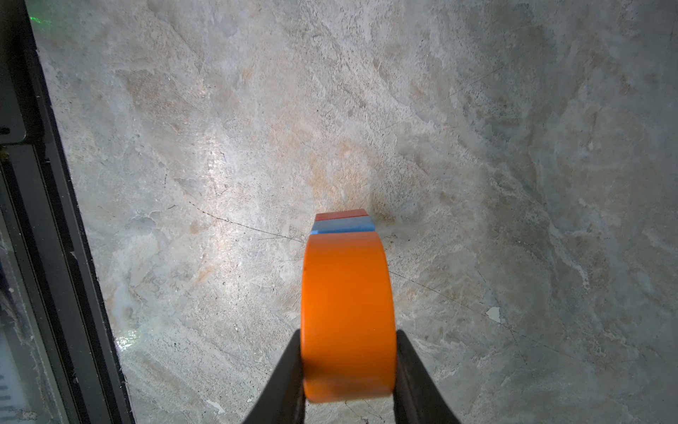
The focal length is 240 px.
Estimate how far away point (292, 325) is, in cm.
24.8
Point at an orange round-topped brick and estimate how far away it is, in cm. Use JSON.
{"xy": [347, 298], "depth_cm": 8.2}
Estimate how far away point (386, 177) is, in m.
0.231
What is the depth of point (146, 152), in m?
0.209
